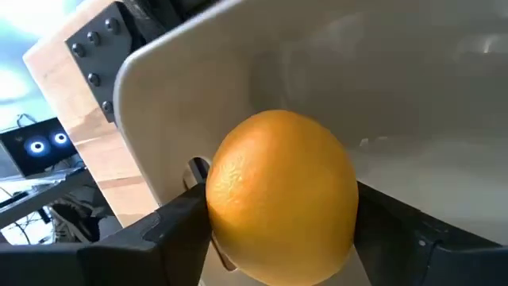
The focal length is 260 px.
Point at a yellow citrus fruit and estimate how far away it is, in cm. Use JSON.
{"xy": [282, 190], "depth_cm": 7.6}
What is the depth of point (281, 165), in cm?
7.7
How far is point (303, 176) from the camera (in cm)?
7.7
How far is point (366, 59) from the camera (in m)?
0.124
